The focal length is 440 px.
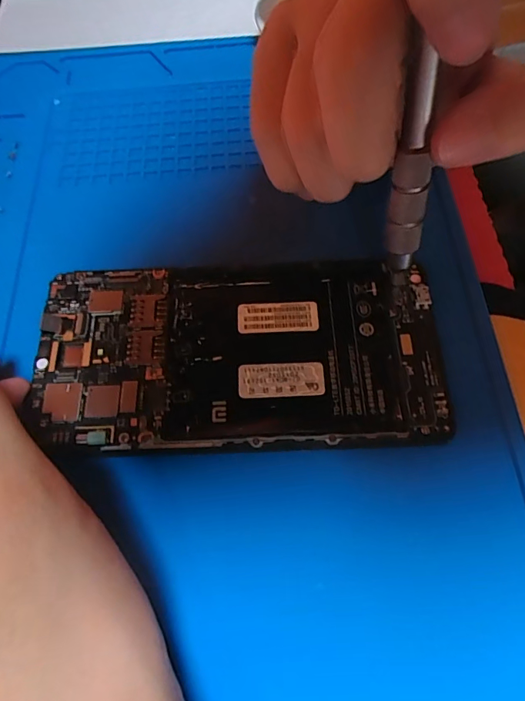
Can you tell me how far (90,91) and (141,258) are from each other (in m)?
0.114

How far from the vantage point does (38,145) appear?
0.717 feet

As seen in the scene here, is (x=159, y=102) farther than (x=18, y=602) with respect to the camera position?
Yes

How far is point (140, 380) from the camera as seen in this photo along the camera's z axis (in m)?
0.156

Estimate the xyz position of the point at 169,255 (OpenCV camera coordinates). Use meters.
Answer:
(-0.039, -0.040, 0.184)

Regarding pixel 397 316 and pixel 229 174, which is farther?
pixel 229 174

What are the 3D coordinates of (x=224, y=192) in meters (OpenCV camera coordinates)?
(-0.017, -0.072, 0.200)

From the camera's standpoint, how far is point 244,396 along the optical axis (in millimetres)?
156

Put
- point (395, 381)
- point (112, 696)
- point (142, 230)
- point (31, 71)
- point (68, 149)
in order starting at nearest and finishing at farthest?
point (112, 696) < point (395, 381) < point (142, 230) < point (68, 149) < point (31, 71)

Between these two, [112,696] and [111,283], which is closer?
[112,696]

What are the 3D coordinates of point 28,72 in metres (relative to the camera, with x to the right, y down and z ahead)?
(-0.127, -0.151, 0.239)

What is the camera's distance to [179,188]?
20.3 cm

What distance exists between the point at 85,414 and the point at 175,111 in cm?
16.1

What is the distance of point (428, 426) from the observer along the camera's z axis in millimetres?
149

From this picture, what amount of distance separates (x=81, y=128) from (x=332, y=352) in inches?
6.78

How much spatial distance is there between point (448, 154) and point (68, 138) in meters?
0.188

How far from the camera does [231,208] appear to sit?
195 mm

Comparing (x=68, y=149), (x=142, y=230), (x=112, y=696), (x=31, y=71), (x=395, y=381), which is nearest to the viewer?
(x=112, y=696)

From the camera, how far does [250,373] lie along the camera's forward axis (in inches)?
6.27

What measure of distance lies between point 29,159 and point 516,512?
0.257 metres

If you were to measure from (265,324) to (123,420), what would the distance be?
2.42 inches

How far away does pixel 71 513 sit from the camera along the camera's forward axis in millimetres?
104

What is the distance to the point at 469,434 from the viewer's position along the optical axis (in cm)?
15.4
